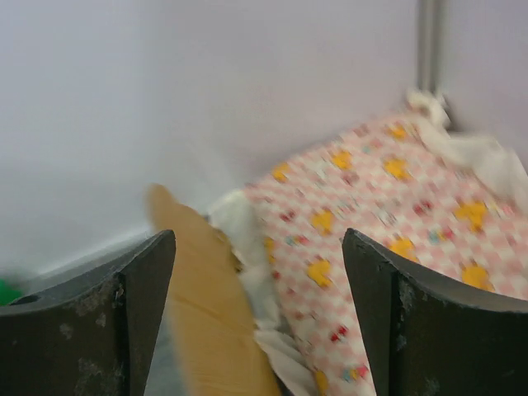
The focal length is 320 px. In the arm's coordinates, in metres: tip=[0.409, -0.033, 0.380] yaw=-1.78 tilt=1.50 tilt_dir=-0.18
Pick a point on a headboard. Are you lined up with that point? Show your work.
Headboard: pixel (206, 288)
Where the gripper would land, going straight down: (357, 351)
Gap right in the image: about -0.133 m
Gap up in the image: about 0.053 m
Image right, in the arm's axes = (cos(yaw), sin(yaw)) = (cos(-1.78), sin(-1.78)) = (-0.208, -0.978)
Image up, in the arm's axes = (-sin(yaw), cos(yaw)) = (0.978, -0.208)
Move = gap right * image right + gap up * image up = -0.133 * (-0.208, -0.978) + 0.053 * (0.978, -0.208) = (0.079, 0.119) m
Target = tip + move = (0.409, -0.033) + (0.079, 0.119) = (0.488, 0.086) m
Length of the move = sqrt(0.079^2 + 0.119^2) = 0.143 m
Lined up (within 0.02 m)? 0.143 >= 0.02, so no
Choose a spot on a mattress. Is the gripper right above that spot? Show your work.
Mattress: pixel (371, 206)
Where the gripper would land, going straight down: (357, 351)
Gap right in the image: about 0.056 m
Gap up in the image: about 0.201 m
Image right, in the arm's axes = (cos(yaw), sin(yaw)) = (cos(-1.78), sin(-1.78)) = (-0.208, -0.978)
Image up, in the arm's axes = (-sin(yaw), cos(yaw)) = (0.978, -0.208)
Move = gap right * image right + gap up * image up = 0.056 * (-0.208, -0.978) + 0.201 * (0.978, -0.208) = (0.185, -0.097) m
Target = tip + move = (0.409, -0.033) + (0.185, -0.097) = (0.594, -0.130) m
Length of the move = sqrt(0.185^2 + (-0.097)^2) = 0.209 m
Lined up (within 0.02 m)? 0.209 >= 0.02, so no
